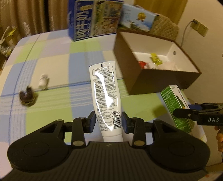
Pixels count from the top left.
Does the small white bottle near (44, 82) fall at a range of less than 10 cm from the camera? Write 1 for yes and 0 for no.

0

Give me the depth of the checked tabletop near (58, 111). Answer in cm. Round it.

26 cm, roughly.

Which one is closer up, the white tube near (104, 95) or the open brown box near (139, 78)?

The white tube.

4 cm: is point (57, 134) farther than that from the camera? Write 1 for yes and 0 for no.

1

Range to point (177, 73)? Answer in cm. Round it.

28 cm.

Which is the more faraway one, point (92, 28) or point (42, 158)?

That's point (92, 28).

